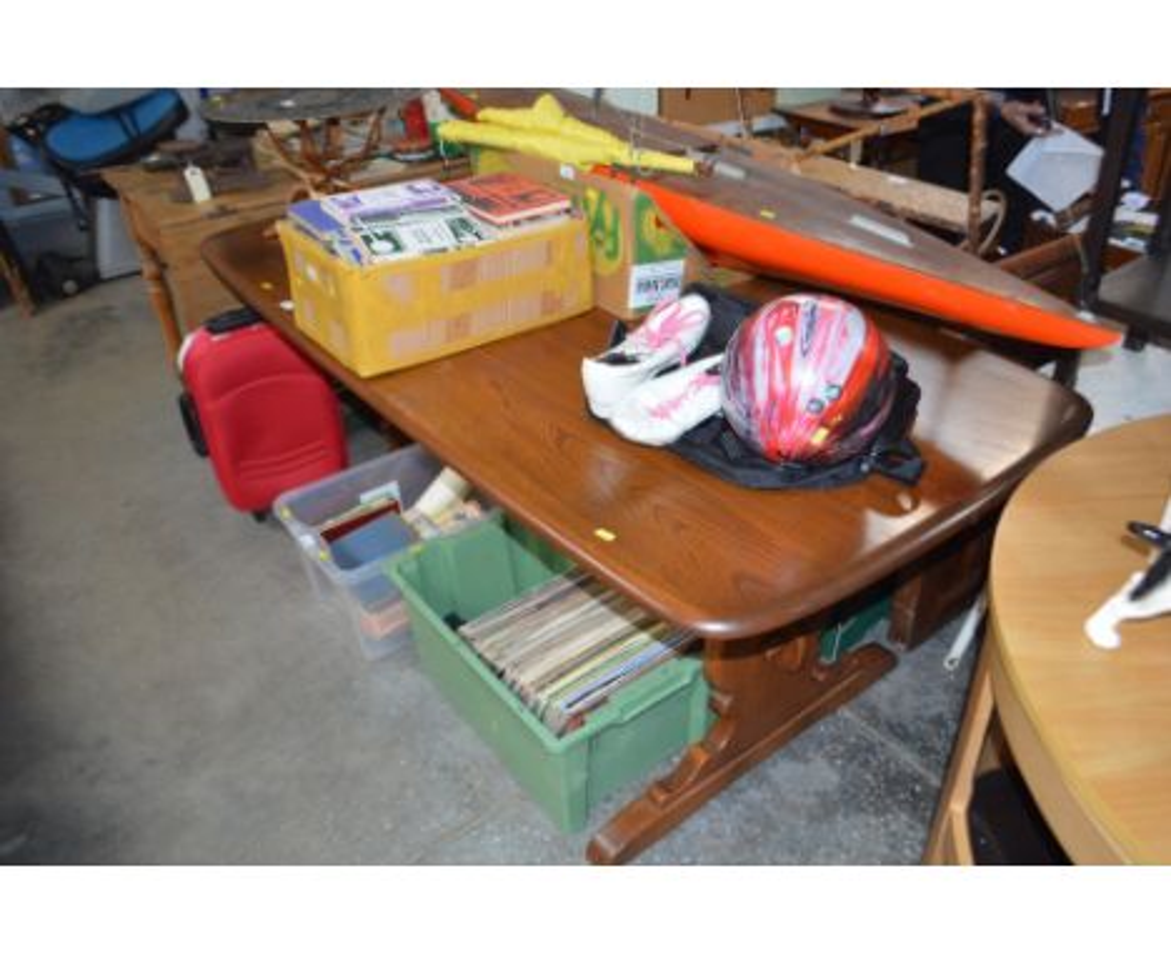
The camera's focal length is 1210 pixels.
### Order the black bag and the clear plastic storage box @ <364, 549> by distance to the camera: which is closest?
the black bag

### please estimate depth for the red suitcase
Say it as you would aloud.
nine feet

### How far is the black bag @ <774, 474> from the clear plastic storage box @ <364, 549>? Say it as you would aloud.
four feet

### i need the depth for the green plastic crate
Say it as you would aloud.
seven feet

